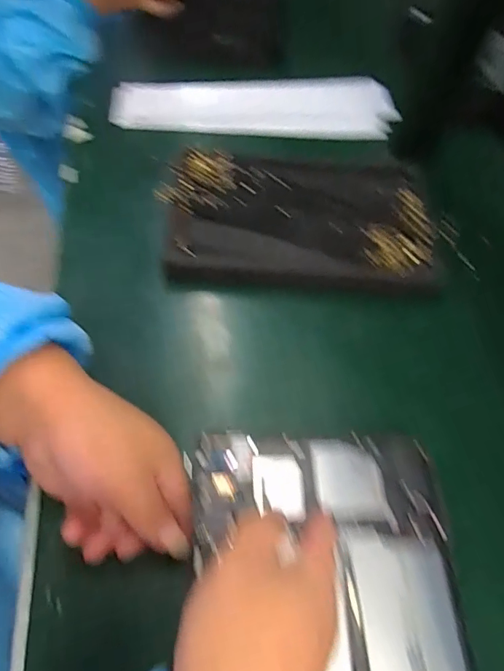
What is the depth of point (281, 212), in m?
0.41
